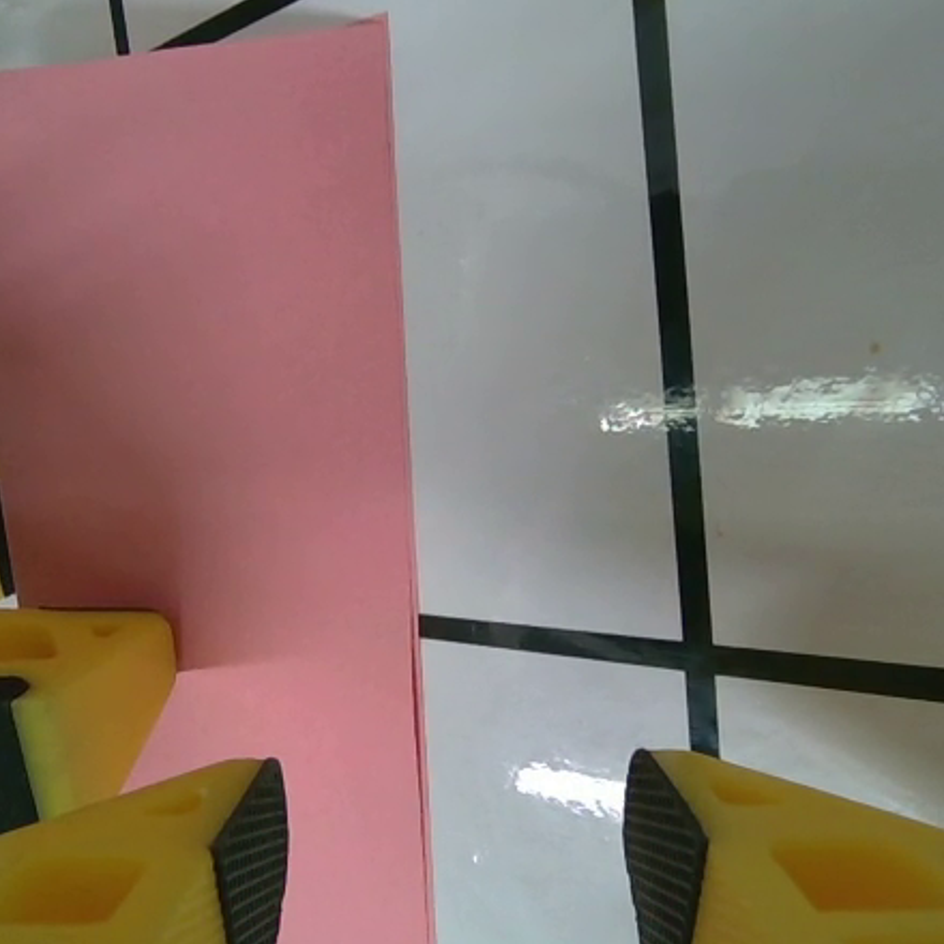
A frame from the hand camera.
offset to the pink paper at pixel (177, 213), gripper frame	4.8 centimeters to the left; 4.9 centimeters up; 8.5 centimeters forward
